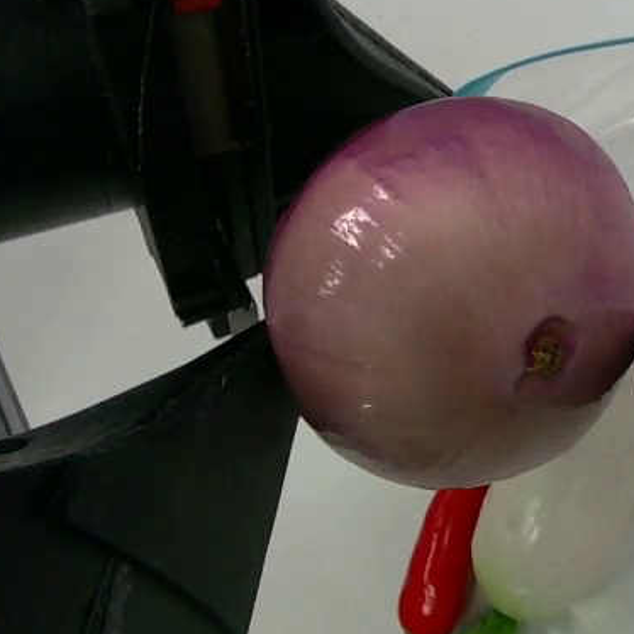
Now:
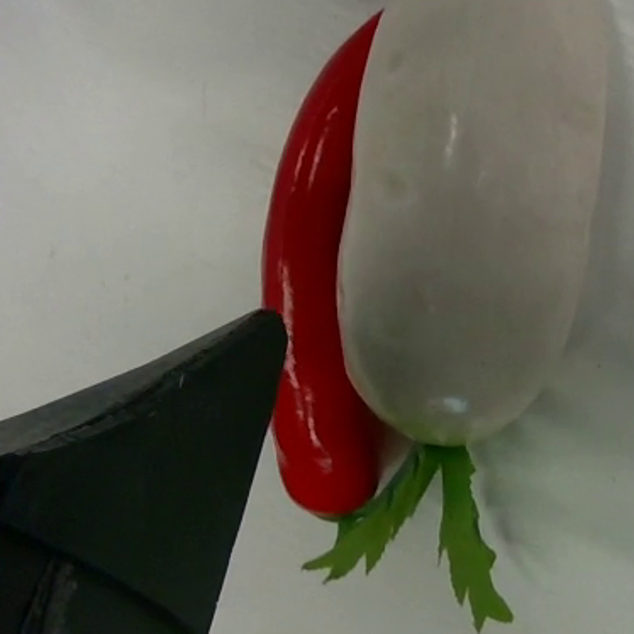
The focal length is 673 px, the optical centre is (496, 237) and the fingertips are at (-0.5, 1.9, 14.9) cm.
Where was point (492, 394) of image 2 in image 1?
[544, 591]
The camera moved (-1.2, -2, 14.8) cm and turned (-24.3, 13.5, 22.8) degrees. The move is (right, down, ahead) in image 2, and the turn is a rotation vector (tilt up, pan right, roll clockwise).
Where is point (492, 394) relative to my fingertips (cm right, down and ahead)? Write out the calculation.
Match in image 1: (544, 591)
Lens distortion: small
Corrected for the turn = (544, 591) rotated by (24.3, -13.5, -22.8) degrees = (456, 272)
Shift in y = 272 - 394 = -122 px
Pixels from centre = 272 - 237 = 35 px
Depth = (focal length × move down - pixels from centre × move ahead) / shift = (673 × (-2) - 35 × 14.8) / (-122) = (-1346 - 518) / (-122) = -1864 / (-122) = 15.3 cm
Right of the camera = (x - centre x) × depth / focal length = (492 - 496) × 15.3 / 673 = -0.1 cm
Down from the camera = (y - centre y) × depth / focal length = (394 - 237) × 15.3 / 673 = 3.6 cm
From the fingertips = (right, down, depth) - fingertips = (-0.1, 3.6, 15.3) - (-0.5, 1.9, 14.9) = (0.4, 1.7, 0.4) cm
Between the fingers? maybe
